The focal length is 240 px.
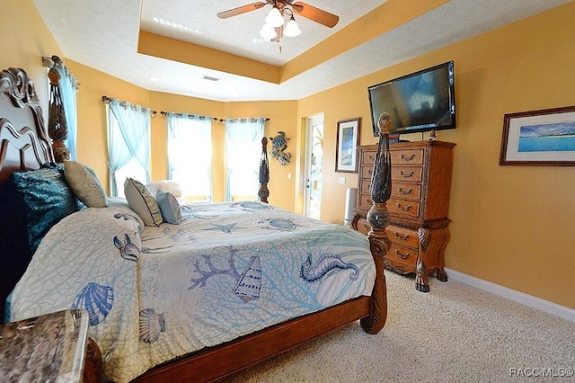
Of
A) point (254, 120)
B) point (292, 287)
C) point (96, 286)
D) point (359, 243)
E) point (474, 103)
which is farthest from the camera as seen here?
point (254, 120)

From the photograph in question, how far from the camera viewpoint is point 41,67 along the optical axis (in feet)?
8.16

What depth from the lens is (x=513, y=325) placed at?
1.98m

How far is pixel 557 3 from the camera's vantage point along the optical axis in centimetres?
206

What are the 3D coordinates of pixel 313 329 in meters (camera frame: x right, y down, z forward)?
(0.17, 0.90, 1.57)

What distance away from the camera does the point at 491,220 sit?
2.55m

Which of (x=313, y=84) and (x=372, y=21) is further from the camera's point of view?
(x=313, y=84)

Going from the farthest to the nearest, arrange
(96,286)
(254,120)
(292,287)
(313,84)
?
(254,120), (313,84), (292,287), (96,286)

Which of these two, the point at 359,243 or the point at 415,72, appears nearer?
the point at 359,243

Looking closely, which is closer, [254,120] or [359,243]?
[359,243]

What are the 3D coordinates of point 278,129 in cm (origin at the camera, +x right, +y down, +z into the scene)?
(-19, -139, 545)

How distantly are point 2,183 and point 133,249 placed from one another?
698 mm

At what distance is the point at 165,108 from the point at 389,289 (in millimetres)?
5168

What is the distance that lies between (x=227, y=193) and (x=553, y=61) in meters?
5.25

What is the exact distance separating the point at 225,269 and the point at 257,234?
46 centimetres

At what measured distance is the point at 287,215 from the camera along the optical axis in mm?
2365

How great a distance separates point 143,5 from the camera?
271cm

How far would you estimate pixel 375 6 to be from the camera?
263 cm

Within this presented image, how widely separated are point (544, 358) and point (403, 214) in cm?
150

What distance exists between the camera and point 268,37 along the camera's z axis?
2.32m

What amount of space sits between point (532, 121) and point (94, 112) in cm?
558

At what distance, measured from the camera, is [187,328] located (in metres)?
1.18

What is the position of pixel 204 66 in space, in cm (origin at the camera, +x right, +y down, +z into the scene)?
(-125, -189, 364)
